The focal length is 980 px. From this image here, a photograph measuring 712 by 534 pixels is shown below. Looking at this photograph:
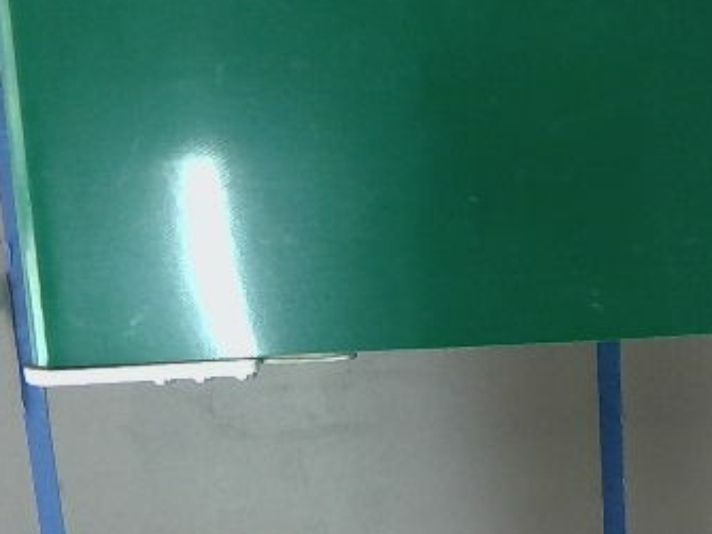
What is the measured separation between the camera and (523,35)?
318 millimetres

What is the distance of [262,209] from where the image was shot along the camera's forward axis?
1.097 feet

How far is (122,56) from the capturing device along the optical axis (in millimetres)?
328

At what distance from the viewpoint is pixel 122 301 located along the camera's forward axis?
0.343 meters

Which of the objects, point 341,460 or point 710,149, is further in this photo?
point 341,460

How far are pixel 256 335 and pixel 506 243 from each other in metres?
0.091

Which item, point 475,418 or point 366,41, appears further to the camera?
point 475,418

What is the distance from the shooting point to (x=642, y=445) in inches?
16.30

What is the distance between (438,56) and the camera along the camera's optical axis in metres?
0.321

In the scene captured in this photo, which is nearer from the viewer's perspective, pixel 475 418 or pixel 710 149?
pixel 710 149

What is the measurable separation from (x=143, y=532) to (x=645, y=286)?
243 millimetres

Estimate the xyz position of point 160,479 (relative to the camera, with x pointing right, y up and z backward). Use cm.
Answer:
(-8.2, -9.0, -43.2)

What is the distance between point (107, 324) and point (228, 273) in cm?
4.5

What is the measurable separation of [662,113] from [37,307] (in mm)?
221

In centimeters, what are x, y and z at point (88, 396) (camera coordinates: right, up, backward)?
(-11.1, -5.4, -42.7)

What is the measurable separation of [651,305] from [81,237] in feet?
0.636

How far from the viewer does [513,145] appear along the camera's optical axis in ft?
1.064

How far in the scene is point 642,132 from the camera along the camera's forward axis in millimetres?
320

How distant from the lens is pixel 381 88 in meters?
0.324

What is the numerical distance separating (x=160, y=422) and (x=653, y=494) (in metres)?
0.212

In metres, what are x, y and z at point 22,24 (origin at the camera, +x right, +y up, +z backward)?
(-0.108, 0.079, -0.327)
